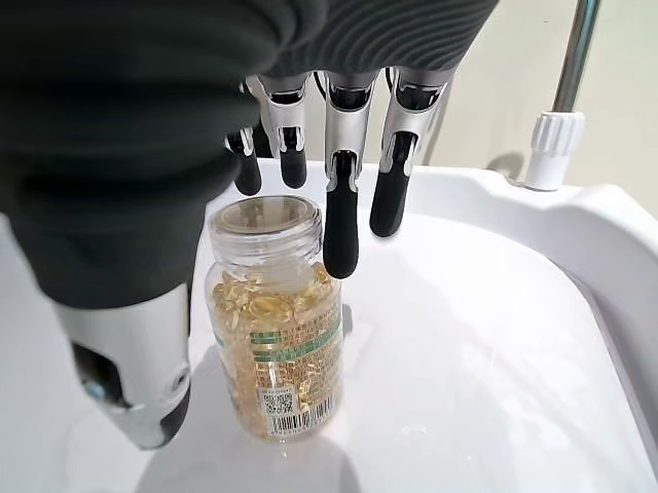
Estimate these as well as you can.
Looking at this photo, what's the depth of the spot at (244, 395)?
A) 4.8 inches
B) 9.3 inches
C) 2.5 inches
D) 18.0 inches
A)
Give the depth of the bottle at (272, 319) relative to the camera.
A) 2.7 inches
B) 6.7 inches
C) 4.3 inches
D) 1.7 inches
C)
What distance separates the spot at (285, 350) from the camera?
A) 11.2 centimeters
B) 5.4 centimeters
A)
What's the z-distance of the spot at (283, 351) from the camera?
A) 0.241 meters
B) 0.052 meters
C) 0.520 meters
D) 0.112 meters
D)
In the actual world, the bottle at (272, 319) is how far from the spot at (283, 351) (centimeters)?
1.3 centimeters
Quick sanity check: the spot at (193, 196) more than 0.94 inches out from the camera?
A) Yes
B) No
A)
